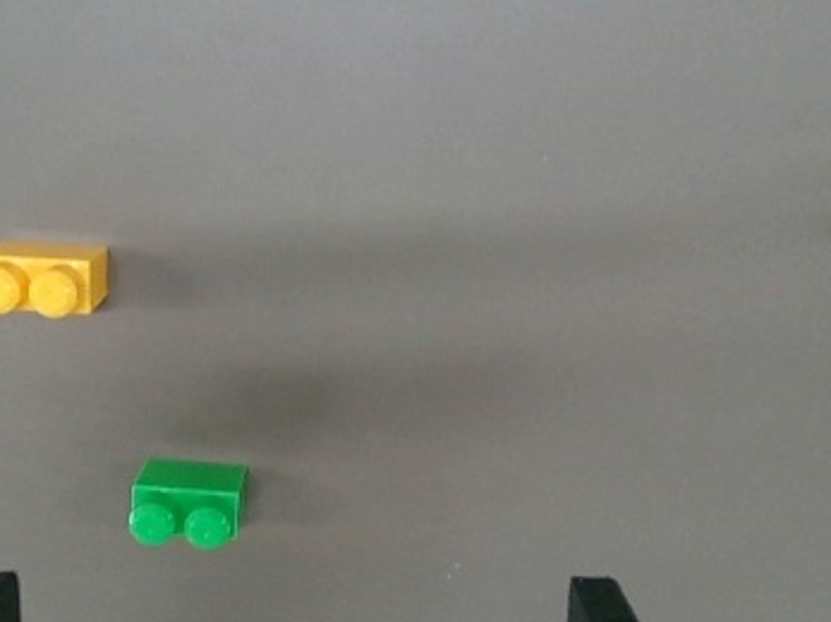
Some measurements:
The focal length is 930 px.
> Given the location of the green brick at (192,498), what camera-frame translation (left/right, up/down, forward/back) would bring the yellow block at (22,273) to it? [centimetres] Positive means right and down and forward.
[+8.6, +13.3, +3.7]
> Is the green brick at (192,498) too wide to fit between gripper fingers that open to 2 centimeters?
yes
